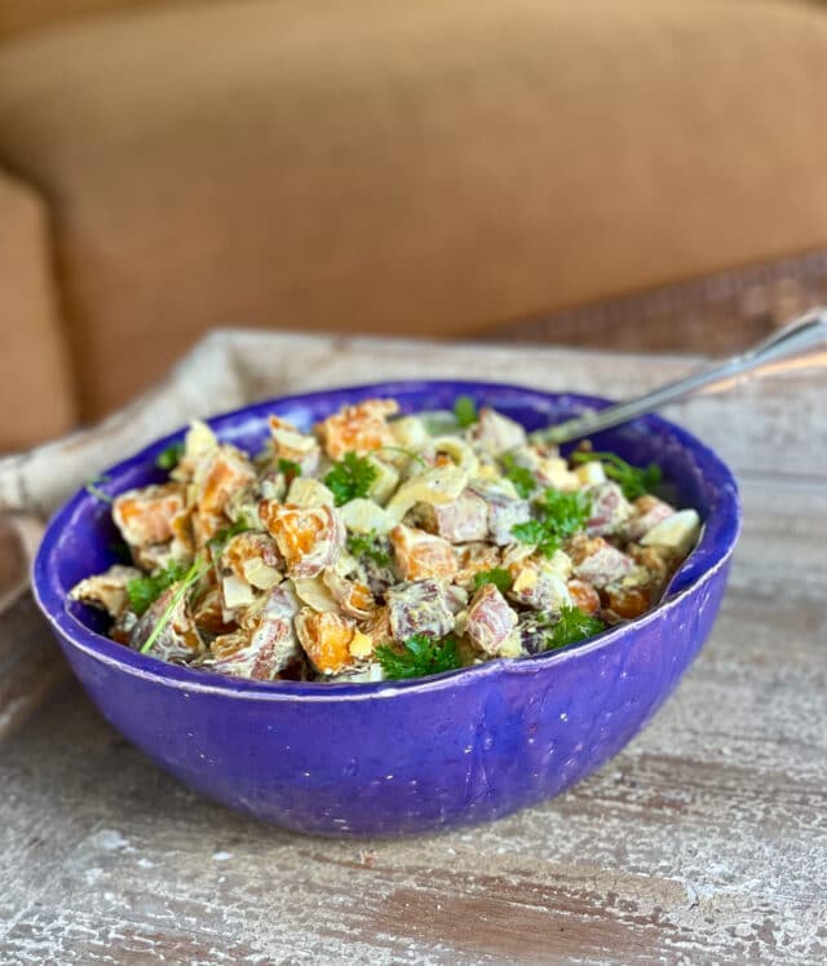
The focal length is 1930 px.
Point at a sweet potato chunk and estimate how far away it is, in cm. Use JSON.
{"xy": [358, 428], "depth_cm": 75.2}
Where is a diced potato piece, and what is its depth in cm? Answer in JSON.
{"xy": [304, 536], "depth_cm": 67.8}
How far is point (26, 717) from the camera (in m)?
0.772
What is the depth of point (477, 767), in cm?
65.0
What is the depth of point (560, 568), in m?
0.691
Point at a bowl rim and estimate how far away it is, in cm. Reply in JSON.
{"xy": [357, 689], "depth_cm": 62.6}
